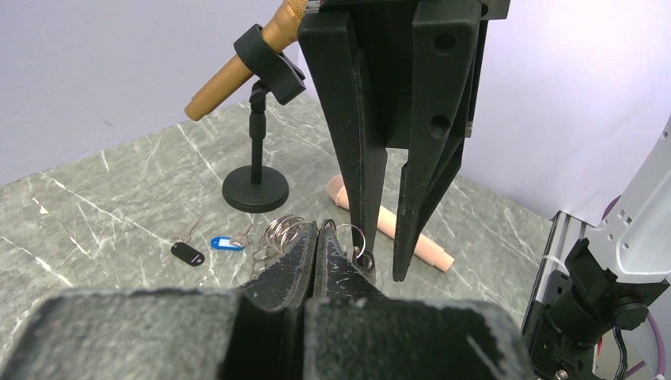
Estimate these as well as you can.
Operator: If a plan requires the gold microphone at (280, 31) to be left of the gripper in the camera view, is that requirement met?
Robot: yes
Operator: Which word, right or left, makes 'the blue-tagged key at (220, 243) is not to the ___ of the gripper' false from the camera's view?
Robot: left
